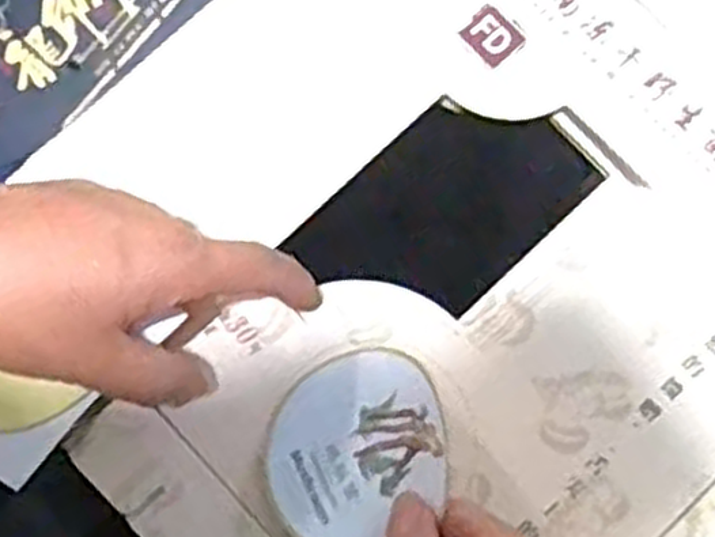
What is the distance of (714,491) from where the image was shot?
384 millimetres

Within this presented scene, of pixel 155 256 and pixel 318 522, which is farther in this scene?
pixel 318 522

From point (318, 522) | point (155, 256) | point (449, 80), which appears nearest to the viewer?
point (155, 256)

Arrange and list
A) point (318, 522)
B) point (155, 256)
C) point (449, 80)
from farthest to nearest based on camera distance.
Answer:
point (449, 80)
point (318, 522)
point (155, 256)

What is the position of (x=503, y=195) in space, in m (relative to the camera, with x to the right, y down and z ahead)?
(0.062, -0.031, 0.428)

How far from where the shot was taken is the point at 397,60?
1.338 ft

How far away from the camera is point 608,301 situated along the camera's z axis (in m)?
0.394

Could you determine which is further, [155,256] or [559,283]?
[559,283]

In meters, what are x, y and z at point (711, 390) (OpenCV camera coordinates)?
(0.135, 0.046, 0.390)

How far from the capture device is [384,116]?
0.404 metres

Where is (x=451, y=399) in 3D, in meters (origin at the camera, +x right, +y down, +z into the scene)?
(0.036, 0.050, 0.386)

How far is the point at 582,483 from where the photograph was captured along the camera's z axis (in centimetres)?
38.5

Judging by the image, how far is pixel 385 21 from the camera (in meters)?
0.409

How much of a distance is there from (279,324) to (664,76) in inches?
7.26

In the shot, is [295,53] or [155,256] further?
[295,53]

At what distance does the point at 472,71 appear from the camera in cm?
40.8

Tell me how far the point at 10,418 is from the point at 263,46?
0.582 ft

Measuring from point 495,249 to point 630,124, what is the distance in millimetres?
76

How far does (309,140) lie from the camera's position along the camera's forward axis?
40.5 centimetres

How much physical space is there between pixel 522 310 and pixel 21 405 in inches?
7.56

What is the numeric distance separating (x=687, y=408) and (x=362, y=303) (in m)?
0.130

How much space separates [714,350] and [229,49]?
0.226 m

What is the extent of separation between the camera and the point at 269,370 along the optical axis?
0.390 meters
